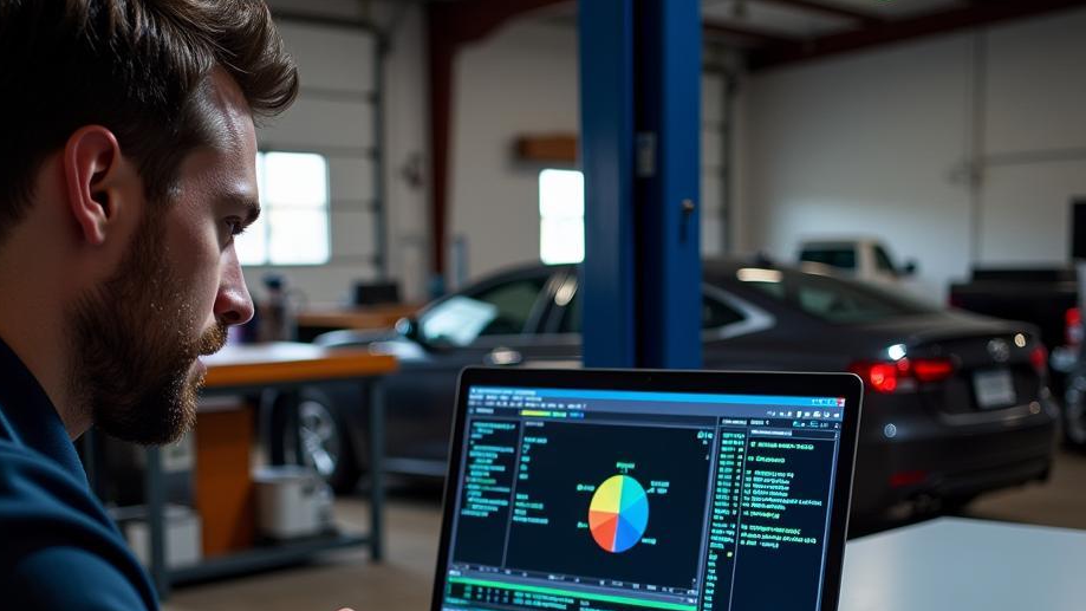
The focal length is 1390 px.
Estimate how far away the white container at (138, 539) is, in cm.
561.9
